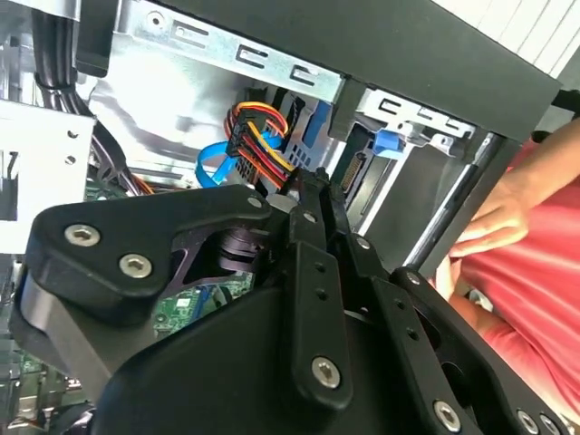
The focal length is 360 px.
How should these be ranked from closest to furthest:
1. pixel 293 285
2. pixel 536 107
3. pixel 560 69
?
pixel 293 285
pixel 536 107
pixel 560 69

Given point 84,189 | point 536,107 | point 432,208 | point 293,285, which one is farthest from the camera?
point 432,208

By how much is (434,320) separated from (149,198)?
3.40 inches

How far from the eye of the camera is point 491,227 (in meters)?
0.454

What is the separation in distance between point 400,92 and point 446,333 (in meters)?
0.103

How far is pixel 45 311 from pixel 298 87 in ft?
0.365

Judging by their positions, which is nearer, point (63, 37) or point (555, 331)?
point (63, 37)

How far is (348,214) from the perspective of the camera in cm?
21.5

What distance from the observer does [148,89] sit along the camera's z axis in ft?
0.906

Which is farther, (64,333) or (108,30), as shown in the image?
(108,30)

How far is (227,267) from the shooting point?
4.26 inches

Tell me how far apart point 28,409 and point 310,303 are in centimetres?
40.7

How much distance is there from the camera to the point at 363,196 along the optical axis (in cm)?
21.2

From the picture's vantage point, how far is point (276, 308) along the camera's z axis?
0.081 m

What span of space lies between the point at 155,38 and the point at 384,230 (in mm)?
219

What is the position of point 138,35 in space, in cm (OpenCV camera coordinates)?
(-4.6, -5.6, 11.0)

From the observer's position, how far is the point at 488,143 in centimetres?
20.6

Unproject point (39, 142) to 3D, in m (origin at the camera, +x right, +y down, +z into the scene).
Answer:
(-0.084, -0.025, 0.121)

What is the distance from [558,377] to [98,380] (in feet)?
2.668

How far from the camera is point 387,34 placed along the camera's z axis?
0.139 meters

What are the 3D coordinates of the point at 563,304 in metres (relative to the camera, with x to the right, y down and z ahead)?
(0.472, 0.153, 0.609)

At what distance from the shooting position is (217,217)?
0.097 meters

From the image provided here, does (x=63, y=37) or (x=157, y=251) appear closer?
(x=157, y=251)
